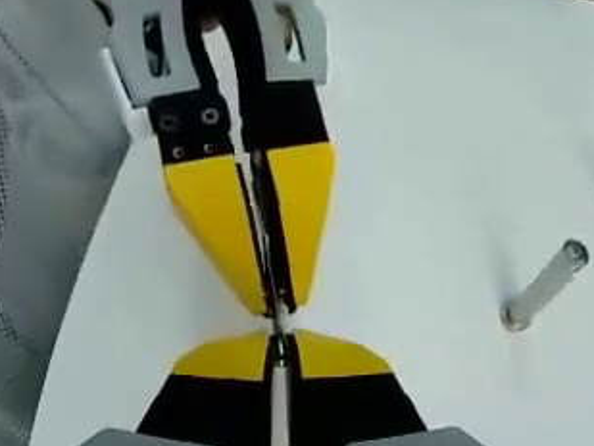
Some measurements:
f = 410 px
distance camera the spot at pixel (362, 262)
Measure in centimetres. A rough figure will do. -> It's 21 cm away.
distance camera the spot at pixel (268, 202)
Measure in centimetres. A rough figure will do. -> Close to 12 cm.
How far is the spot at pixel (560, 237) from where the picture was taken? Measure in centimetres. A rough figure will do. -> That's 22 cm.
